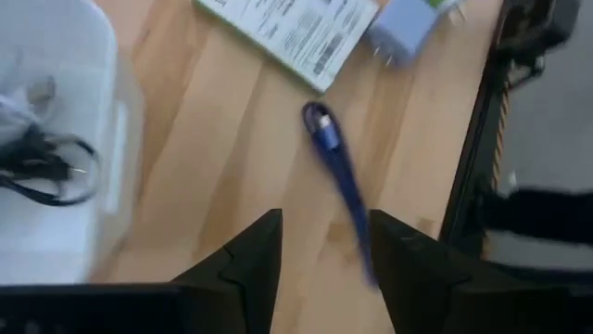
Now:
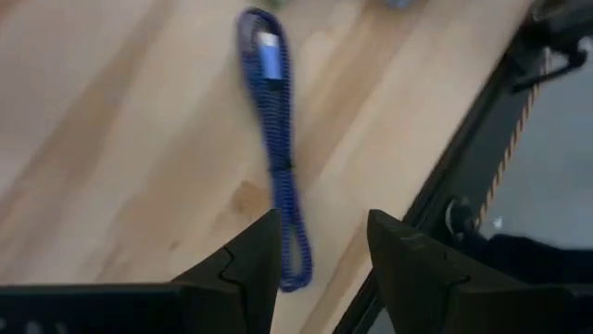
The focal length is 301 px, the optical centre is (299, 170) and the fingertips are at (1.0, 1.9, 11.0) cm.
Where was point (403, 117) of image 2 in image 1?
[425, 141]
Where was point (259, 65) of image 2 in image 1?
[323, 140]
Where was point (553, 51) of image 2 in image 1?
[518, 65]
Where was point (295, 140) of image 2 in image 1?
[358, 183]
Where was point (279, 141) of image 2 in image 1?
[349, 188]
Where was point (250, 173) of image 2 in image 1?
[334, 215]
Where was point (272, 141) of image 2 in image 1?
[344, 189]
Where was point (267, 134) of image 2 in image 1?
[340, 185]
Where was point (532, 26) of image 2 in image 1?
[498, 51]
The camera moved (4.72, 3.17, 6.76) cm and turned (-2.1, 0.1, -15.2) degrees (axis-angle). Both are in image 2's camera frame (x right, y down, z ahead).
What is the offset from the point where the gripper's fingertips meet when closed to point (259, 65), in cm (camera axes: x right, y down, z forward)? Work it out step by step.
Same point in image 1: (323, 140)
Lens distortion: small
Corrected for the turn = (323, 140) rotated by (2.1, -0.1, 15.2) degrees = (331, 136)
Disparity in x = 331 - 259 = 72 px
Pixels from centre = 331 - 299 = 32 px
Depth = (focal length × move right - pixels from centre × move ahead) / disparity = (301 × 4.72 - 32 × 6.76) / 72 = (1420.72 - 216.32) / 72 = 1204.4 / 72 = 16.7 cm
Right of the camera = (x - centre x) × depth / focal length = (259 - 299) × 16.7 / 301 = -2.2 cm
Down from the camera = (y - centre y) × depth / focal length = (65 - 170) × 16.7 / 301 = -5.8 cm
Offset = (right, down, depth) - fingertips = (-2.2, -5.8, 16.7) - (1.0, 1.9, 11.0) = (-3.2, -7.7, 5.7) cm
Is that point where the fingertips would close? no
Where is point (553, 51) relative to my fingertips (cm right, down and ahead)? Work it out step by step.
Same point in image 1: (518, 65)
Lens distortion: small
Corrected for the turn = (518, 65) rotated by (2.1, -0.1, 15.2) degrees = (541, 115)
Disparity in y = 115 - 51 = 64 px
Pixels from centre = 115 - 170 = -55 px
Depth = (focal length × move down - pixels from centre × move ahead) / disparity = (301 × 3.17 - (-55) × 6.76) / 64 = (954.17 - (-371.8)) / 64 = 1325.97 / 64 = 20.7 cm
Right of the camera ≈ 17.7 cm
Down from the camera ≈ -8.3 cm
Offset = (right, down, depth) - fingertips = (17.7, -8.3, 20.7) - (1.0, 1.9, 11.0) = (16.7, -10.2, 9.7) cm
Is that point where the fingertips would close? no
